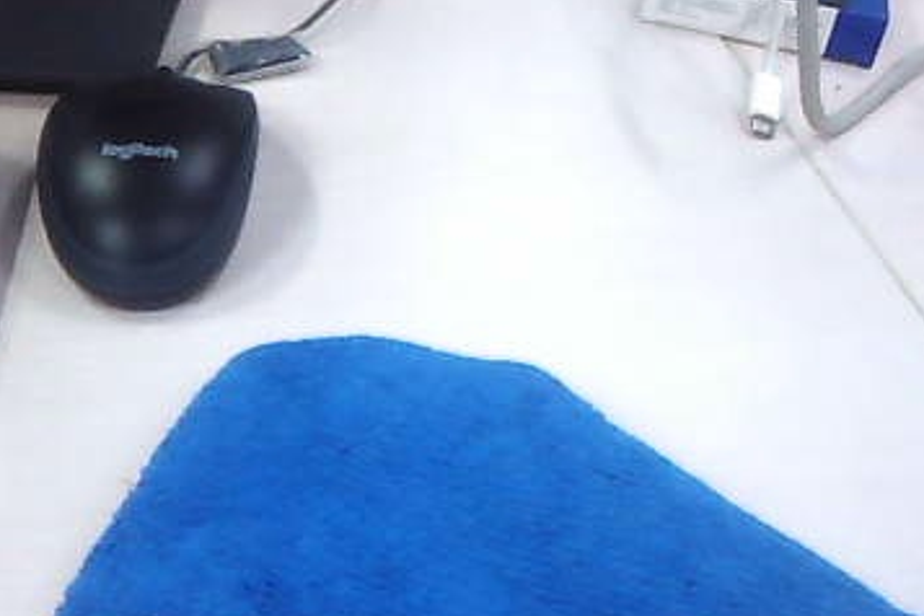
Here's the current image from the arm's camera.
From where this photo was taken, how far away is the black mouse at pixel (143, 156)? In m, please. 0.324 meters.
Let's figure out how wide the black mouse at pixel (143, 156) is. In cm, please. 5.8 centimeters.
